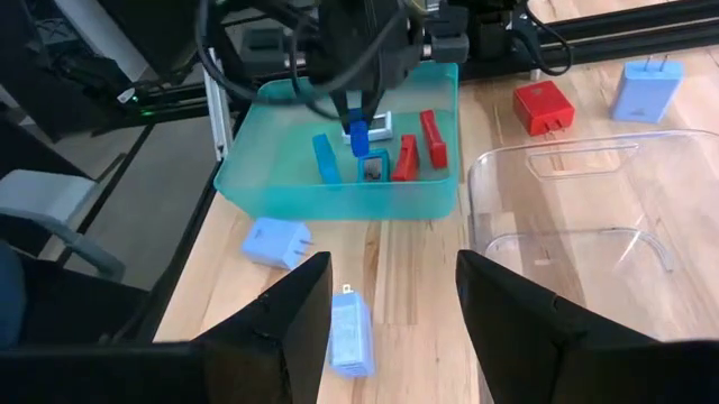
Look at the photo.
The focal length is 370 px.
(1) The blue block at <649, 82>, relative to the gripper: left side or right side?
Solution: right
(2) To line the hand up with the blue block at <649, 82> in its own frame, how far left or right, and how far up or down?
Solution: right: 10.4 inches and up: 1.6 inches
